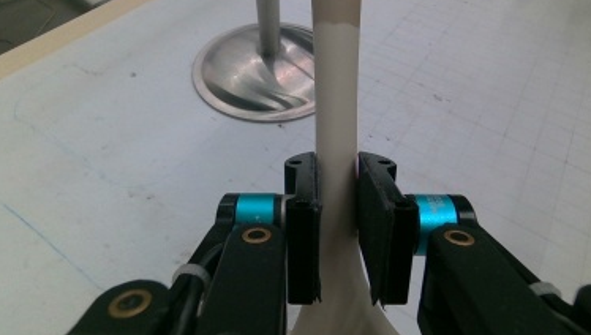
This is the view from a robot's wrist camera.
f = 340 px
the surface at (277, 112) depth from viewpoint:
11 inches
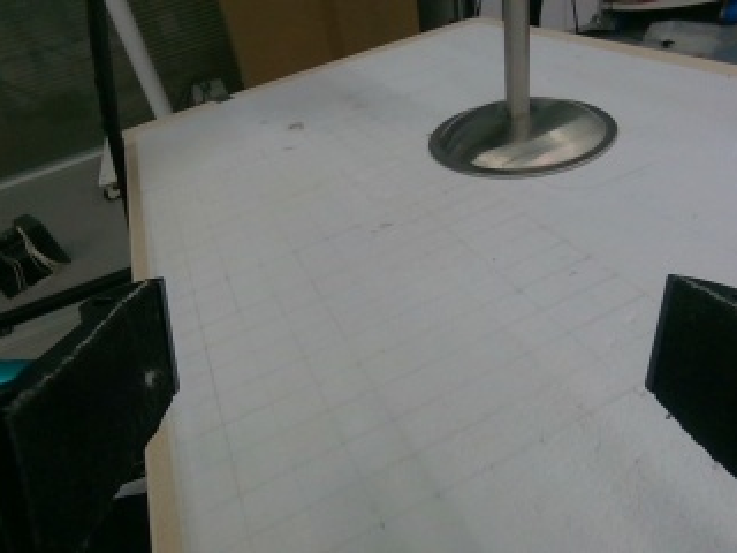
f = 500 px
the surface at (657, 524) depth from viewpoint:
6 inches
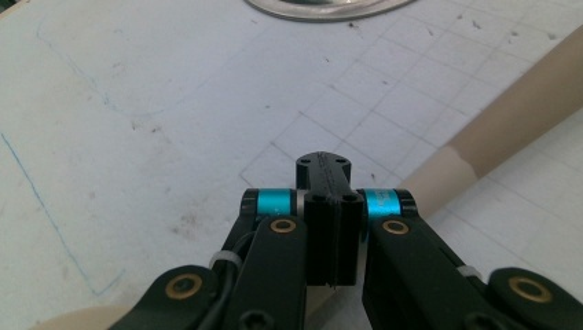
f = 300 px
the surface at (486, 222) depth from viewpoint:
4 inches
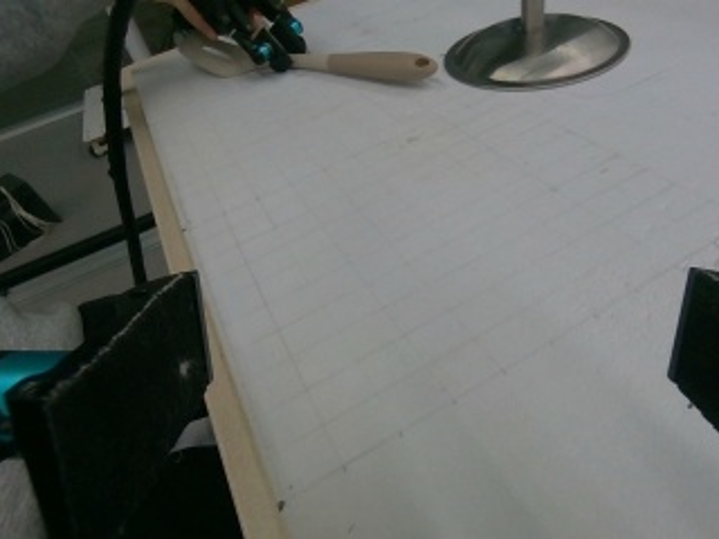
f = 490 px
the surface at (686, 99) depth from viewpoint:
12 inches
